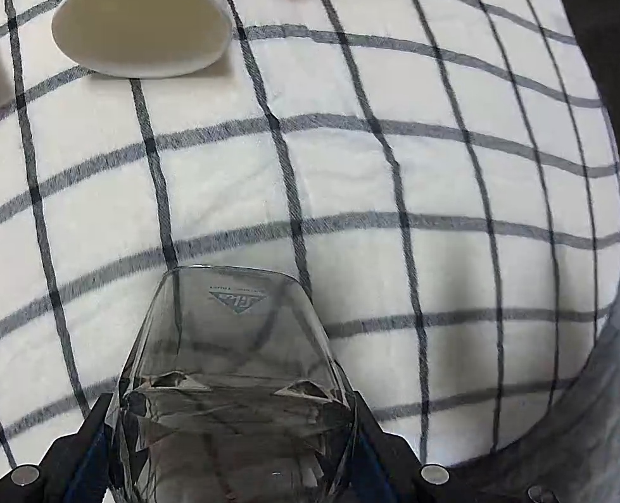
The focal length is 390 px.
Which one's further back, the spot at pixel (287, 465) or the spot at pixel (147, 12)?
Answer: Probably the spot at pixel (147, 12).
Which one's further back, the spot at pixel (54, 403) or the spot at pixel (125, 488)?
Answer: Probably the spot at pixel (54, 403).
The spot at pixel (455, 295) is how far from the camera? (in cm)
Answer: Roughly 21.0 centimetres from the viewpoint.
